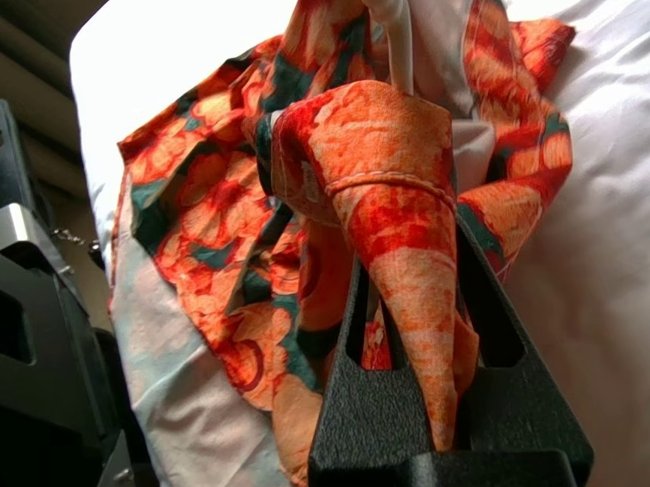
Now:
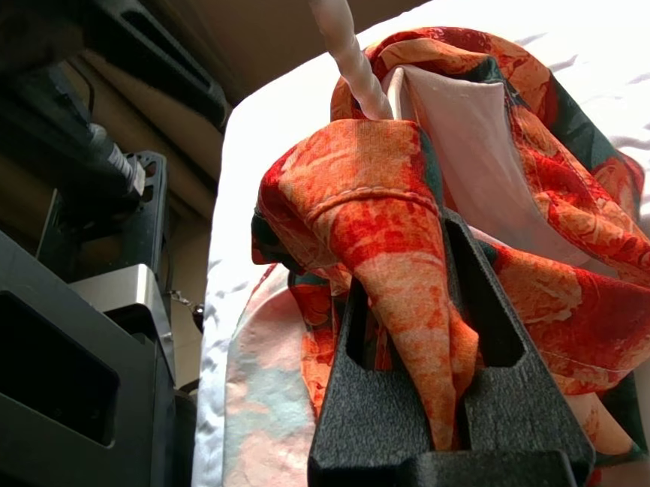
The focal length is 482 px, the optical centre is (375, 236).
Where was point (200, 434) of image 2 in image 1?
[129, 347]
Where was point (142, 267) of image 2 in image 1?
[14, 207]
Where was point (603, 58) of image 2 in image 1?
out of view
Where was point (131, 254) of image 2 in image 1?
out of view
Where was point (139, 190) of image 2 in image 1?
out of view
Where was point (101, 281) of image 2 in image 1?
out of view
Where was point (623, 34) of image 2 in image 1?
out of view
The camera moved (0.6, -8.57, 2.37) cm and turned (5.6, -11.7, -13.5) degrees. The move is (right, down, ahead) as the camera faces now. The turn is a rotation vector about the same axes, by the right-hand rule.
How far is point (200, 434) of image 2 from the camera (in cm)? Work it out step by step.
Match in image 1: (129, 347)
Lens distortion: small
Without the rotation = (129, 347) rotated by (-5.6, 11.7, 13.5) degrees = (216, 340)
Disparity in y = 340 − 434 = -94 px
Pixels from centre = 340 − 236 = 104 px
Depth = (focal length × move down − pixels from centre × move ahead) / disparity = (482 × (-8.57) − 104 × 2.37) / (-94) = (-4130.74 − 246.48) / (-94) = -4377.22 / (-94) = 46.6 cm
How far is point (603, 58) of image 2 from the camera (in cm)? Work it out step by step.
Match in image 1: out of view, so can't triangulate
Depth ≈ 48.5 cm
